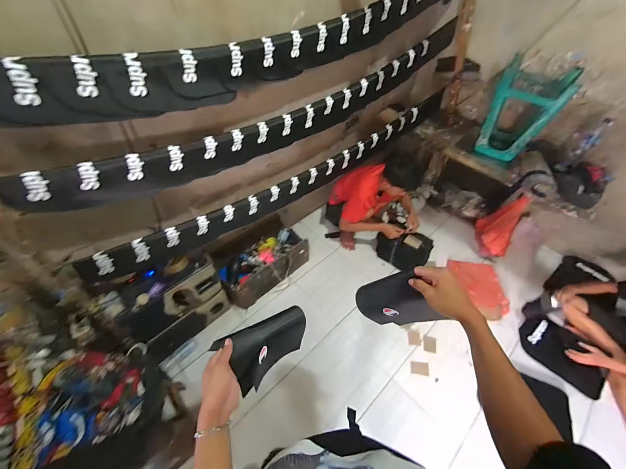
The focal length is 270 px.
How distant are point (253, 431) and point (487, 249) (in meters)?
1.64

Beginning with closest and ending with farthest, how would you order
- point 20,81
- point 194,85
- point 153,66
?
point 20,81 → point 153,66 → point 194,85

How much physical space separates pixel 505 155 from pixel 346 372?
1.45 m

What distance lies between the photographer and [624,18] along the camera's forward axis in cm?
119.0

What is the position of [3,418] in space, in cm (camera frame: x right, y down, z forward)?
(-59.0, 35.3, 51.9)

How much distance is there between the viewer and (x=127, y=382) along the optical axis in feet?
2.45

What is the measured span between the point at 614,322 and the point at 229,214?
1.94m

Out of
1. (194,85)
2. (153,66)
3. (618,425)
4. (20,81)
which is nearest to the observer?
(20,81)

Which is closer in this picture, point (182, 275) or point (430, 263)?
point (182, 275)

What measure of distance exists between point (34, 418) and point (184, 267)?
29.49 inches

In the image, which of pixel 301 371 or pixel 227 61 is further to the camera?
pixel 301 371

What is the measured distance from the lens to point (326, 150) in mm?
1823

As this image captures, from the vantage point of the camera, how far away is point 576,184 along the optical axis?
1.35 metres

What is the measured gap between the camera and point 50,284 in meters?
1.02

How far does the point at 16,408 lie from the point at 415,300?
0.85m

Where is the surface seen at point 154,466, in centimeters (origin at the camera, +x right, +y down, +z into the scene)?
(-64.1, 94.2, 110.1)

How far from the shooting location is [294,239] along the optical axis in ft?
5.87

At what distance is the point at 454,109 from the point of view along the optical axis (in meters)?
1.88

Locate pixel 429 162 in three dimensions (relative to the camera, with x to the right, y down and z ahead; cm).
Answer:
(94.9, -58.3, 220.4)

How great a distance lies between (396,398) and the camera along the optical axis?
1332mm

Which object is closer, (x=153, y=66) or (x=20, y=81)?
(x=20, y=81)

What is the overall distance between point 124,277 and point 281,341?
2.794 feet

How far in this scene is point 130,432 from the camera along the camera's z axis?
75.7 cm
